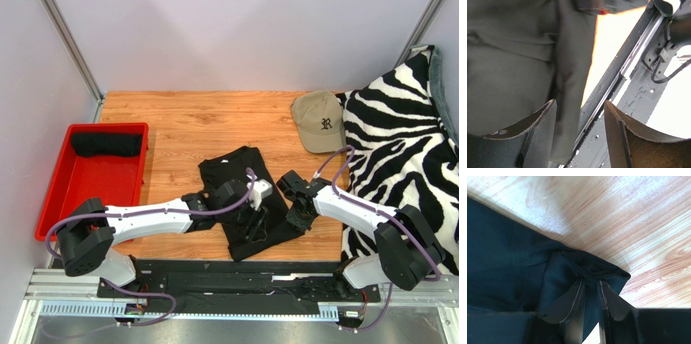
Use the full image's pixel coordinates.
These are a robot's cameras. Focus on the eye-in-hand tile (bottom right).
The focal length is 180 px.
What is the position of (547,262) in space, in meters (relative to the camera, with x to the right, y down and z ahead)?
(-0.026, 0.002, 0.150)

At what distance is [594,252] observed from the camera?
14.8 cm

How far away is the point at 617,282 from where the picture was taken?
152 millimetres

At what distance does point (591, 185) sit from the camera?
0.389 ft

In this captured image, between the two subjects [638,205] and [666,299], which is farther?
[666,299]

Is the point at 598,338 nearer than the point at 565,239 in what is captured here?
No

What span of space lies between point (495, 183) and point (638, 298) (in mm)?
157

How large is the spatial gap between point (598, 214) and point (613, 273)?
53 millimetres

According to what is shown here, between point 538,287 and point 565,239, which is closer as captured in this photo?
point 565,239

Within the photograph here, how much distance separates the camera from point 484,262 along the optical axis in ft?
0.491

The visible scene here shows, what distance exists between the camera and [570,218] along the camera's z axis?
13.3 cm

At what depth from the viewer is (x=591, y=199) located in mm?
124

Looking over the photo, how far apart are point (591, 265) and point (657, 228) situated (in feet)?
0.198

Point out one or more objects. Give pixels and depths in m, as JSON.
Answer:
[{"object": "black fabric", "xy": [480, 258], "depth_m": 0.148}]

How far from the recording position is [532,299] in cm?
17.2

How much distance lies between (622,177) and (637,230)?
0.041 m

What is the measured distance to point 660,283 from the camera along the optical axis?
161 millimetres

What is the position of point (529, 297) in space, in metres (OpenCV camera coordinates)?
(-0.047, 0.036, 0.171)
